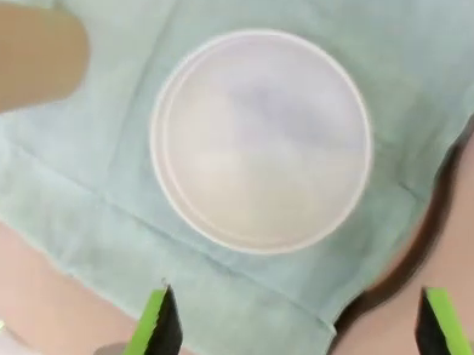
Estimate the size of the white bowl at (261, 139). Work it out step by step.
True size ≈ 11.6 cm
Edges: (261, 30), (261, 253)
Apparent size = 253 - 30 = 223 px
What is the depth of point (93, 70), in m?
0.283
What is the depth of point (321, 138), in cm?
25.1
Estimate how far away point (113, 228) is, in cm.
30.7
